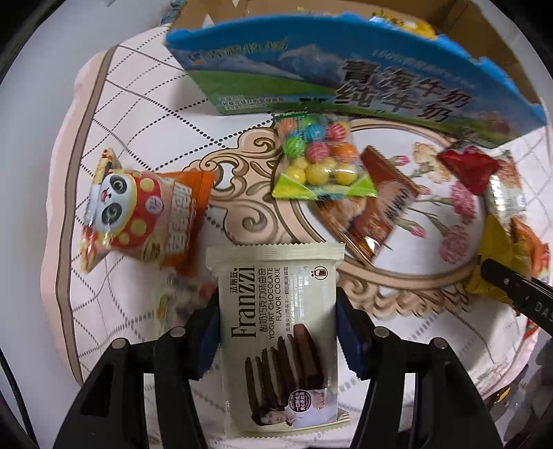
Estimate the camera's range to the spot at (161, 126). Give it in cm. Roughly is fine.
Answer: ~17 cm
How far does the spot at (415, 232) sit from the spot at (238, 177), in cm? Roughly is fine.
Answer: ~15 cm
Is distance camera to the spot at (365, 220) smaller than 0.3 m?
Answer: yes
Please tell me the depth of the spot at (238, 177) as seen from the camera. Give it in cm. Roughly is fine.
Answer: ~17 cm
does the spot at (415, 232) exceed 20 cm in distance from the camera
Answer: no
